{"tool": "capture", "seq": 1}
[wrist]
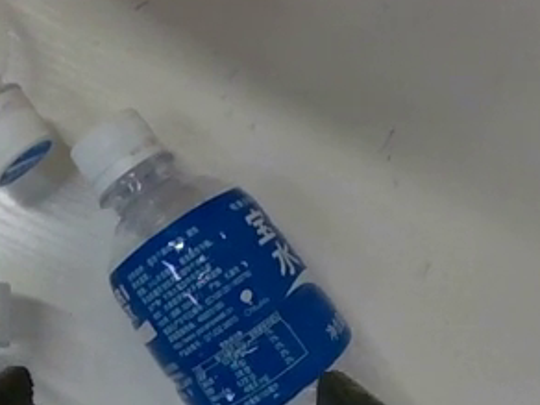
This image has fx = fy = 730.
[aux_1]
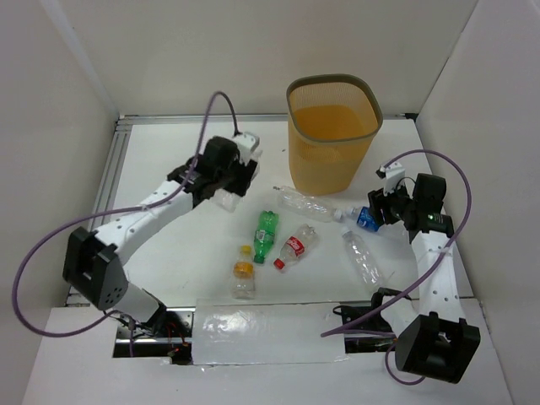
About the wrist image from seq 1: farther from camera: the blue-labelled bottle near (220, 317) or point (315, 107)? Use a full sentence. Between the blue-labelled bottle near (220, 317) and point (315, 107), the object deeper in the scene is point (315, 107).
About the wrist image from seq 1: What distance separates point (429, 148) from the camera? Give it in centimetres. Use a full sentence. Point (429, 148) has a depth from the camera of 31.7 centimeters.
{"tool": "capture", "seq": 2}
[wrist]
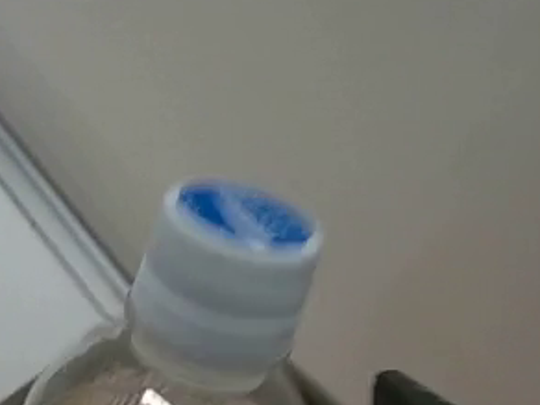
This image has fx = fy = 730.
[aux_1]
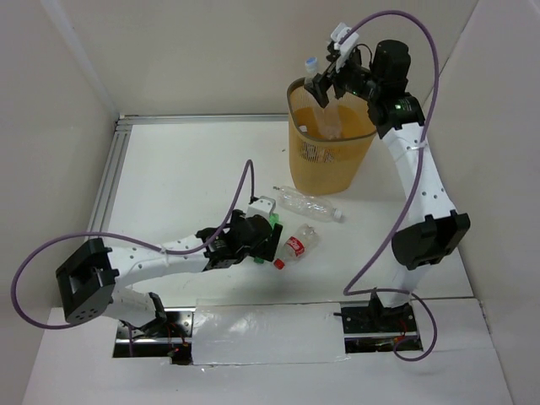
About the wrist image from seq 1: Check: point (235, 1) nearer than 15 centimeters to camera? No.
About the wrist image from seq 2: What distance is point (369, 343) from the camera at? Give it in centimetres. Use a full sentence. The camera is separated from point (369, 343) by 52.7 centimeters.
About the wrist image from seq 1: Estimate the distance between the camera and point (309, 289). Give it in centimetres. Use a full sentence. As far as I can tell, point (309, 289) is 24.7 centimeters from the camera.
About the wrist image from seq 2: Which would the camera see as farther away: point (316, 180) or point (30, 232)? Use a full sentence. Seen from the camera, of point (316, 180) and point (30, 232) the further one is point (30, 232).
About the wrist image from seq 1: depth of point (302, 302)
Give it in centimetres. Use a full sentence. The image puts point (302, 302) at a depth of 23.8 centimeters.
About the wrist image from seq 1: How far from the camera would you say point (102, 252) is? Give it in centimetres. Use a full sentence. Point (102, 252) lies at roughly 28.7 centimeters from the camera.
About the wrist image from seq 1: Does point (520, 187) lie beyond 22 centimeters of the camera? Yes.
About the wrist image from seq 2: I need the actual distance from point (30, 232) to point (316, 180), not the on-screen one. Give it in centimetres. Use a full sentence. A string stretched from point (30, 232) to point (316, 180) would measure 31.2 centimeters.
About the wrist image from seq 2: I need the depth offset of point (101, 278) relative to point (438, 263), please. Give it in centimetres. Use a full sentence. Point (101, 278) is farther from the camera than point (438, 263) by 21.1 centimeters.
